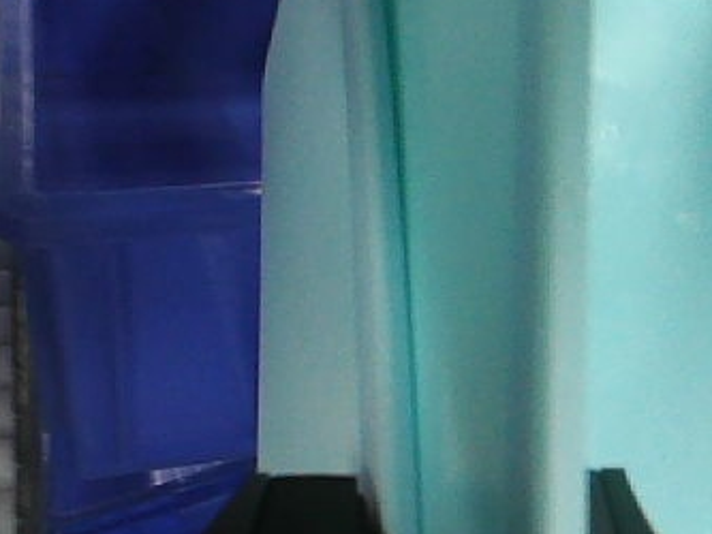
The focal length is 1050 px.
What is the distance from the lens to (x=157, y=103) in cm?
82.4

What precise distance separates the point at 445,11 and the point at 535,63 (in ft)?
0.084

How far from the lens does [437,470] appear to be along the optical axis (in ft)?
0.332

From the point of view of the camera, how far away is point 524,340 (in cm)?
8.3

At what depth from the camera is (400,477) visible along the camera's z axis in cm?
10.6

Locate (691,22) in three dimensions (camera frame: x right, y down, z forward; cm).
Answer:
(6.6, -4.8, 20.5)

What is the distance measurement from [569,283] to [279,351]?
15.6 centimetres

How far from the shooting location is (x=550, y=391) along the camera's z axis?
8.1cm

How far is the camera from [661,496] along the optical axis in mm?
195

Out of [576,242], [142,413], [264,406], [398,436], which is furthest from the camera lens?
[142,413]

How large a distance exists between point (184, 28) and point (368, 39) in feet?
2.452

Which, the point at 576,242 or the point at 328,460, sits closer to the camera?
the point at 576,242

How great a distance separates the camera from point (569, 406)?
0.266 ft

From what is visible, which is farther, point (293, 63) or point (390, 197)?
point (293, 63)

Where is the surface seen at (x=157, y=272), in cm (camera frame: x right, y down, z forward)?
(-8.6, 0.2, 46.3)

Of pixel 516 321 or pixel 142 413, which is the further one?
pixel 142 413

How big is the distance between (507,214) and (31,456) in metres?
0.488

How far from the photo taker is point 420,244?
0.113 m

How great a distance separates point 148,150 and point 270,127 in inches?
21.42

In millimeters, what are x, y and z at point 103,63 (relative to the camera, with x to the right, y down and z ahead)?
(-199, -162, 846)

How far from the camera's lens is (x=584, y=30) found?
7.8cm

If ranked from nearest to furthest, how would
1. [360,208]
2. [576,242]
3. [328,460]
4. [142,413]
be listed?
[576,242] < [360,208] < [328,460] < [142,413]

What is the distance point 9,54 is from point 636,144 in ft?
1.519
